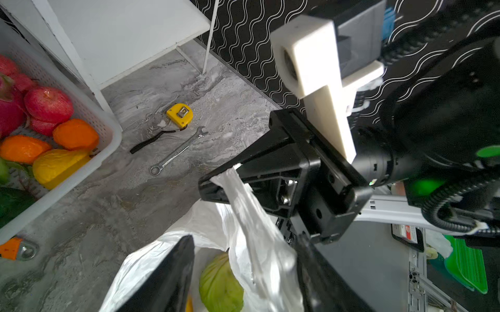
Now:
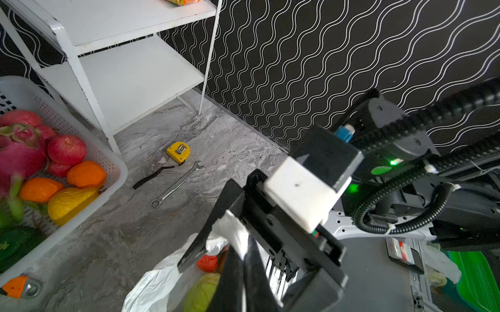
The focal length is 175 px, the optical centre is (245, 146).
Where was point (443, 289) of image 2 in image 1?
[431, 261]
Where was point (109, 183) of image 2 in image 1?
[102, 146]
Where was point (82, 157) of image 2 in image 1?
[67, 114]
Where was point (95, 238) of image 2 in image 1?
[92, 202]
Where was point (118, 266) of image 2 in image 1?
[118, 232]
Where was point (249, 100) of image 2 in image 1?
[261, 59]
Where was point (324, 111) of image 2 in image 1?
hidden
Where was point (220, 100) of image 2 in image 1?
[228, 58]
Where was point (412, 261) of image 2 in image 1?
[416, 240]
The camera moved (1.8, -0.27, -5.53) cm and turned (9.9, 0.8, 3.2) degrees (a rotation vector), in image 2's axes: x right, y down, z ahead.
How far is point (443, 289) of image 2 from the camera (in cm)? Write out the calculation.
Match in image 1: (431, 261)
Lens distortion: small, but non-square pixels can throw off triangulation
Depth ≈ 100.3 cm
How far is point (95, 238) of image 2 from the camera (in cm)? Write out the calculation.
Match in image 1: (92, 202)
Lens distortion: small, but non-square pixels can throw off triangulation
Depth ≈ 38.1 cm
